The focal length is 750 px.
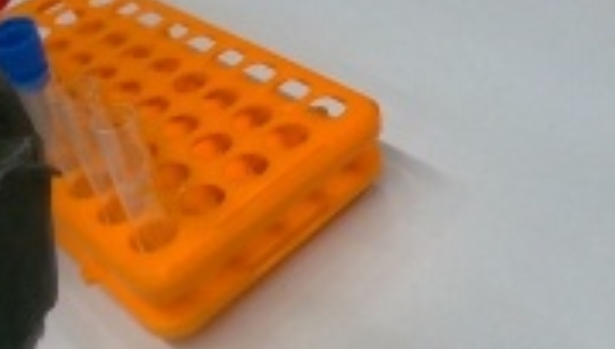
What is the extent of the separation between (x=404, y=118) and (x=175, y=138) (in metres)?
0.121

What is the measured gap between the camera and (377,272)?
1.002ft

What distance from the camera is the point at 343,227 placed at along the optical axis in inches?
12.86

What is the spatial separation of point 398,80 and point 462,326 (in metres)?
0.160

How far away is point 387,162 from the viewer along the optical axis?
13.88 inches

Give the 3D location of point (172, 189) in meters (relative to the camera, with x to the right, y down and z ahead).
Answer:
(-0.052, 0.006, 0.294)

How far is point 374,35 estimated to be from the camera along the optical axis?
0.436 m

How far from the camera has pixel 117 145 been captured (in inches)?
9.61

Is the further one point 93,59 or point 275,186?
point 93,59

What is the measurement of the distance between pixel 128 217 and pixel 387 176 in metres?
0.121

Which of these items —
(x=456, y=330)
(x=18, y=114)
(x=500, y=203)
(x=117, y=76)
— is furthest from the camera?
(x=117, y=76)

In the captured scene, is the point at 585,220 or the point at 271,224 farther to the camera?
the point at 585,220

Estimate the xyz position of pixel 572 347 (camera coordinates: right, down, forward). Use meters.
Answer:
(0.095, 0.061, 0.265)

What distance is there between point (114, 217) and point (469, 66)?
0.684 ft

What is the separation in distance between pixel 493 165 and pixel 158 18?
207mm

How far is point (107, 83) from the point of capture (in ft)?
1.175

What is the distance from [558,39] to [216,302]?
0.795 feet

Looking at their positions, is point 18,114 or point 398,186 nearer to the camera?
point 18,114

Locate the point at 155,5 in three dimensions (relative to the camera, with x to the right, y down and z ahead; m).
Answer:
(-0.083, -0.093, 0.403)

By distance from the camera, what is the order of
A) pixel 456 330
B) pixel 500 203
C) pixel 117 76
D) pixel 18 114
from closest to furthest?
1. pixel 456 330
2. pixel 18 114
3. pixel 500 203
4. pixel 117 76

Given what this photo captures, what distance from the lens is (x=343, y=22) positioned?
17.82 inches

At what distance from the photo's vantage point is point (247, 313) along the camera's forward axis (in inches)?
11.86

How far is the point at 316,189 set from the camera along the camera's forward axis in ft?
1.015
